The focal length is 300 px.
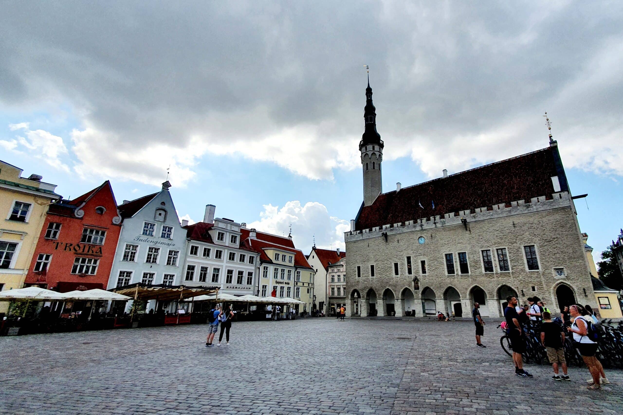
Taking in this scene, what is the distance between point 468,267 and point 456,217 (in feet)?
18.1

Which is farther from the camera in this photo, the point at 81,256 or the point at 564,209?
the point at 564,209

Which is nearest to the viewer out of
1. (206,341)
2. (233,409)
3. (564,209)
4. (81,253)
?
(233,409)

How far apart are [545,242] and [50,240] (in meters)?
40.0

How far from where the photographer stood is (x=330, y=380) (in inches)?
252

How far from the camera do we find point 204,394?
5402 mm

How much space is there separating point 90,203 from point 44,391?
21732mm

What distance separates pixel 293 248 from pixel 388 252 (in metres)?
16.5

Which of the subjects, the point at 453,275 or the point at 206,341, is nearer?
the point at 206,341

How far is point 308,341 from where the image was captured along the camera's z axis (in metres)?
13.0

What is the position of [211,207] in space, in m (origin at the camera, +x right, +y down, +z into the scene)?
(-12.84, 0.00, 37.88)

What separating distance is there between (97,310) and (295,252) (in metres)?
28.5

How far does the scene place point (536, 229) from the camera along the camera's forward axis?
27375 millimetres

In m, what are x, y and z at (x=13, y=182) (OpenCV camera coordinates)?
(-19.58, -1.62, 19.41)

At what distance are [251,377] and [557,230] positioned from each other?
30.5 m

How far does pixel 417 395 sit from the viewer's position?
531 centimetres

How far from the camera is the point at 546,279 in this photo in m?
26.1

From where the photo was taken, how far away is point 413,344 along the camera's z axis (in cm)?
1169

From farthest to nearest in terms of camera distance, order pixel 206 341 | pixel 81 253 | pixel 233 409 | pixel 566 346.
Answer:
pixel 81 253 > pixel 206 341 > pixel 566 346 > pixel 233 409

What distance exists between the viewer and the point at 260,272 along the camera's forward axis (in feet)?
120

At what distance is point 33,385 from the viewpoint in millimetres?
6012

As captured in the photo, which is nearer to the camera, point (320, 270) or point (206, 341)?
point (206, 341)

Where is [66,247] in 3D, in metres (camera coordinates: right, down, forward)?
(-17.80, 2.88, 21.45)
